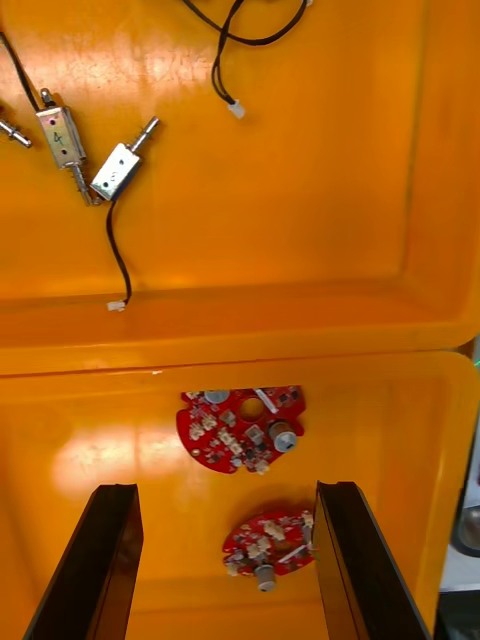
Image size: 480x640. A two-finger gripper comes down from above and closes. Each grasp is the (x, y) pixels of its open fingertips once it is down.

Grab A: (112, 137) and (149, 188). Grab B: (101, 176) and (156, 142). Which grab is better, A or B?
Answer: A

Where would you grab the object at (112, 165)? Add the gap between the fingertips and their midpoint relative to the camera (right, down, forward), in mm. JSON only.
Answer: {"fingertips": [[99, 138], [156, 180]], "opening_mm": 37, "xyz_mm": [-58, -85, 222]}

